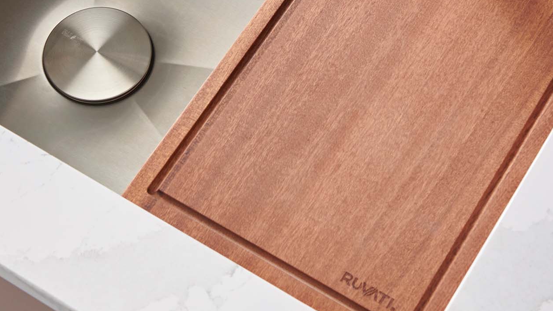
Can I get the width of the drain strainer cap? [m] 0.11 m
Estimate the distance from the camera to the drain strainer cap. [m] 1.63 m
